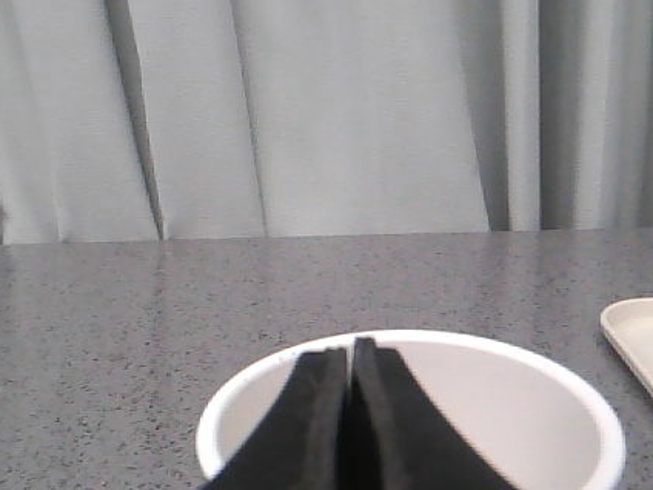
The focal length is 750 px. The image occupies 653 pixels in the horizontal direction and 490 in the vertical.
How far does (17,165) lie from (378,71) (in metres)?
0.31

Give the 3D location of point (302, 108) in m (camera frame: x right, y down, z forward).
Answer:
(-0.020, -0.114, 0.626)

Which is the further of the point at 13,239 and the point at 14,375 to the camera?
the point at 13,239

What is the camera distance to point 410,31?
0.59 m

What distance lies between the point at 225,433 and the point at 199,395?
201mm

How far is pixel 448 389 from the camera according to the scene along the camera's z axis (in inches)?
8.74

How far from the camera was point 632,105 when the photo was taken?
0.63 meters

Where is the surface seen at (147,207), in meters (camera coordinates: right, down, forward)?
(-0.152, -0.032, 0.644)

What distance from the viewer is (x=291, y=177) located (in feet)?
2.11

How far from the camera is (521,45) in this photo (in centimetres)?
59.5

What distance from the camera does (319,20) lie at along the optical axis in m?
0.60

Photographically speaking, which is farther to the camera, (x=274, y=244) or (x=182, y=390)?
(x=274, y=244)

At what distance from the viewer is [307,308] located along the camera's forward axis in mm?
482

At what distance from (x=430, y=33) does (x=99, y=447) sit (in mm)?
403

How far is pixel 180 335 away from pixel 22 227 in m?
0.28

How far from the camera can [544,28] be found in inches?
24.31

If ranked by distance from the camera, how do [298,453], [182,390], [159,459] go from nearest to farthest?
[298,453], [159,459], [182,390]

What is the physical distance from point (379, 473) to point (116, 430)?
289mm

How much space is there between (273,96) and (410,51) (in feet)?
0.39

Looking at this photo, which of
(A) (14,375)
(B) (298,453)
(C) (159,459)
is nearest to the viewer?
(B) (298,453)

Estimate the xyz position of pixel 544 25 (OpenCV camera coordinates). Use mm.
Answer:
(180, -181, 617)

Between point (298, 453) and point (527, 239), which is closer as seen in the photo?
point (298, 453)

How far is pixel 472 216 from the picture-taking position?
25.18 inches
